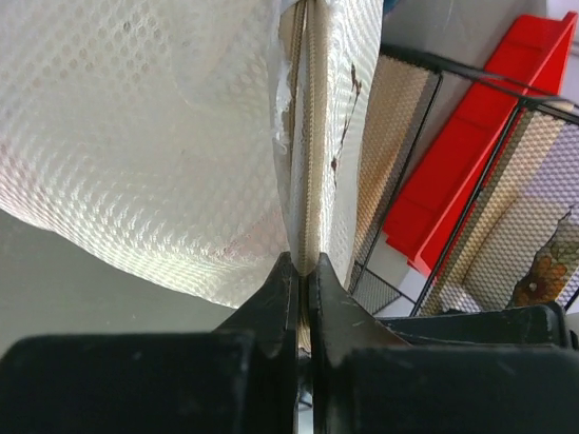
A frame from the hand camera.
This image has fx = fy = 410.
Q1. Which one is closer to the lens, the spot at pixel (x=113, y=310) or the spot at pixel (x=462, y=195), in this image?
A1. The spot at pixel (x=113, y=310)

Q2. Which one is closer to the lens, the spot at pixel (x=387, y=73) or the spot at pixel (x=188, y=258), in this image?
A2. The spot at pixel (x=188, y=258)

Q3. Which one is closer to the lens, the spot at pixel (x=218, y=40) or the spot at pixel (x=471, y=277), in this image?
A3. The spot at pixel (x=218, y=40)

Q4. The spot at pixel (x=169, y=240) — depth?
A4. About 160 mm

